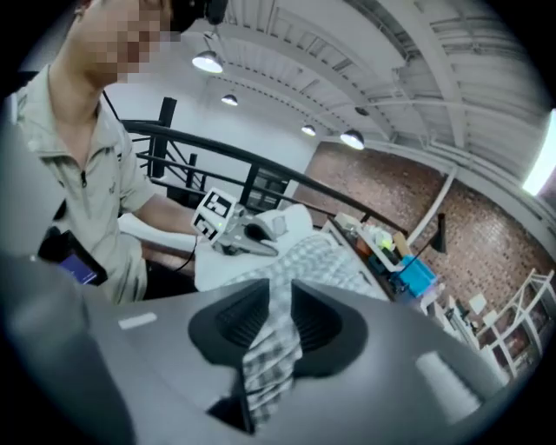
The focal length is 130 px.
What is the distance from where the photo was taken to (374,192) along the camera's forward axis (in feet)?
9.619

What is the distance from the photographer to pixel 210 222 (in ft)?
0.775

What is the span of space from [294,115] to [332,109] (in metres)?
2.129

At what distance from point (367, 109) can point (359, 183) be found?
6.611 feet

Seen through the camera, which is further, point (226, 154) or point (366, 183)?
point (366, 183)

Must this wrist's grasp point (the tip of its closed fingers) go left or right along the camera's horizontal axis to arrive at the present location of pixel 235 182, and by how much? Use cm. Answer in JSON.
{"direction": "left", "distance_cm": 32.2}

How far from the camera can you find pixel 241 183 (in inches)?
37.80

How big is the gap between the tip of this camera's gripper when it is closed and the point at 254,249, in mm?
174

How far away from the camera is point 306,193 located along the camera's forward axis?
621.9cm

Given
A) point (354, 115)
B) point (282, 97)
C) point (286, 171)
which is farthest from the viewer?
point (282, 97)

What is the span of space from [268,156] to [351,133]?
13.568ft

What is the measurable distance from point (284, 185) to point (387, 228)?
550.3 cm

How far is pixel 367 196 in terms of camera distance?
3.135 m

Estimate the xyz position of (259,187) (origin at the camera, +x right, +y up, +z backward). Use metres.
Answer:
(-0.159, 0.221, -1.005)

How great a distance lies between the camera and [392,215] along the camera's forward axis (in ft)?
7.848

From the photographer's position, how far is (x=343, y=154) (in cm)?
431.2

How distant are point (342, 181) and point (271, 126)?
373.1 centimetres

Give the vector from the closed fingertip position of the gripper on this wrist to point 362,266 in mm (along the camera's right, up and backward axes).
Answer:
(544, -277, -630)

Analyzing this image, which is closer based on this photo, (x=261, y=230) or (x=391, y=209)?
(x=261, y=230)

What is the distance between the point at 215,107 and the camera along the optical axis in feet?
13.384

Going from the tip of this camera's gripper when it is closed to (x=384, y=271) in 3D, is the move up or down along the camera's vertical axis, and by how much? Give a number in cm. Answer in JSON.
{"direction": "down", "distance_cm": 29.8}

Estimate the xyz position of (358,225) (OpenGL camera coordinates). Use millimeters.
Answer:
(709, -91, -1079)

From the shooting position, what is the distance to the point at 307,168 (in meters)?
6.439

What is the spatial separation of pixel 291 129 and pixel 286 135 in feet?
1.096

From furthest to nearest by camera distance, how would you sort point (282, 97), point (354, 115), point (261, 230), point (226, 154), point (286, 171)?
point (282, 97) → point (354, 115) → point (286, 171) → point (226, 154) → point (261, 230)

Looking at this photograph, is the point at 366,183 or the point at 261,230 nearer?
the point at 261,230

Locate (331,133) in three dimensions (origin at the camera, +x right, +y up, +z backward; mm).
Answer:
(2480, 3935, -5460)
